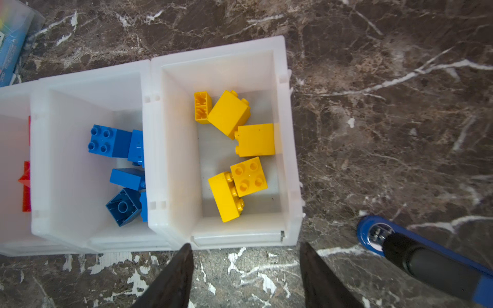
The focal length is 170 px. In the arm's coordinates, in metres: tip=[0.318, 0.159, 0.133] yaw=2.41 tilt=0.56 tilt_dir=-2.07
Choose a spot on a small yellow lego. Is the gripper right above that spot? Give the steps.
Small yellow lego: at (249, 177)
Going straight down, the gripper lands at: (257, 205)
Offset right in the image ≈ -0.006 m
Offset up in the image ≈ 0.034 m
Image right, in the arm's axes = (cos(yaw), sin(yaw)) = (cos(2.41), sin(2.41)) = (-0.744, 0.668)
Image up, in the arm's axes = (-sin(yaw), cos(yaw)) = (-0.668, -0.744)
Move = offset right × image right + offset up × image up = -0.006 × (-0.744, 0.668) + 0.034 × (-0.668, -0.744) = (-0.018, -0.029) m
New position = tip + move = (0.318, 0.159) + (-0.018, -0.029) = (0.300, 0.130) m
Length of the move = √((-0.018)² + (-0.029)²) = 0.034 m
Lined up (within 0.02 m)? 0.034 ≥ 0.02, so no
